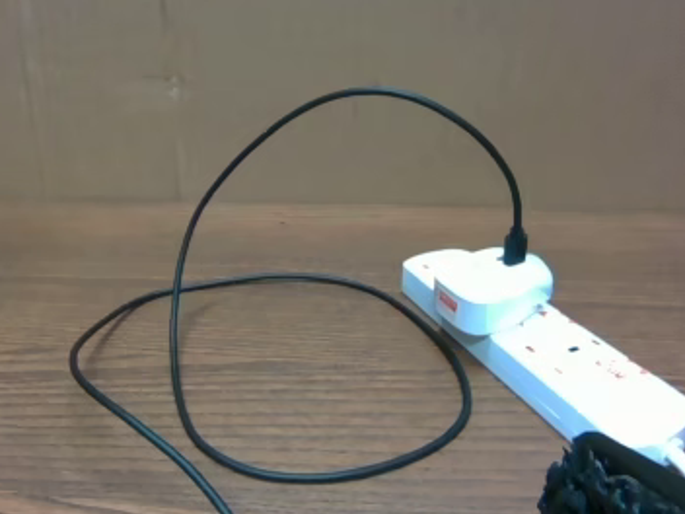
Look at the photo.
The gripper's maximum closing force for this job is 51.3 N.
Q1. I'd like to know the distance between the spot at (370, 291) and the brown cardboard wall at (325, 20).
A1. 24.9 cm

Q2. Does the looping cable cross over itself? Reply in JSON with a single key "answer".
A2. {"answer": "yes"}

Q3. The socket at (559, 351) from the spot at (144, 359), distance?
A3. 25.5 cm

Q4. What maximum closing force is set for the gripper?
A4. 51.3 N

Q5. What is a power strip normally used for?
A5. It is used to supply mains electricity to several devices from one outlet.

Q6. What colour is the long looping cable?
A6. The long looping cable is black.

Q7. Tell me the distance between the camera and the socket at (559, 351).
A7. 38.4 cm

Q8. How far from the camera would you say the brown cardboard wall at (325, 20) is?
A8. 55.7 cm

